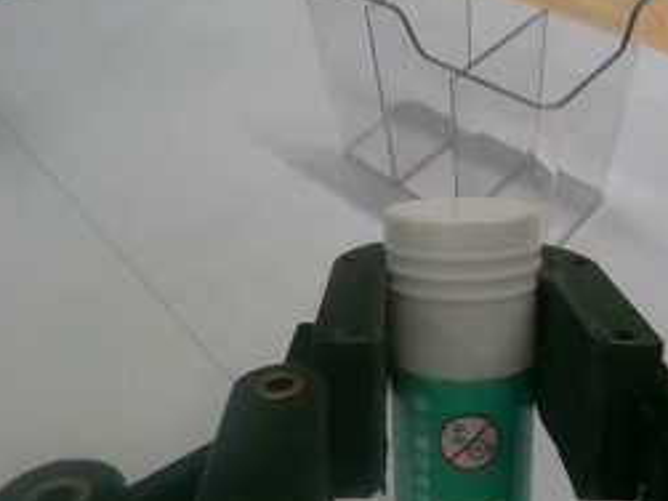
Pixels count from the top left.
- For the surface at 158,265 and the white cap seen at 461,342, which is farther from the camera?
(a) the surface at 158,265
(b) the white cap seen at 461,342
- a
- Which one is deeper in the image, the surface at 576,275 or the surface at 664,190?
(a) the surface at 664,190
(b) the surface at 576,275
- a
- Okay, the surface at 525,78 versus the surface at 357,142: which one's closer to the camera?
(a) the surface at 525,78
(b) the surface at 357,142
- a
- camera to the surface at 211,310 distance pls
(a) 27.1 centimetres
(b) 9.5 centimetres
(c) 16.0 centimetres
(d) 5.6 centimetres
- a
- please estimate depth for the surface at 126,411
(a) 24.7 centimetres
(b) 15.3 centimetres
- a
- Estimate, in the real 3D scene, the distance from the white cap seen at 461,342 to the surface at 211,310.
(a) 41.1 centimetres
(b) 19.8 centimetres
- b
- How much is the distance from the surface at 357,142 to the surface at 576,275?
(a) 45.0 centimetres
(b) 21.8 centimetres
(c) 5.1 centimetres
(d) 10.6 centimetres
- b
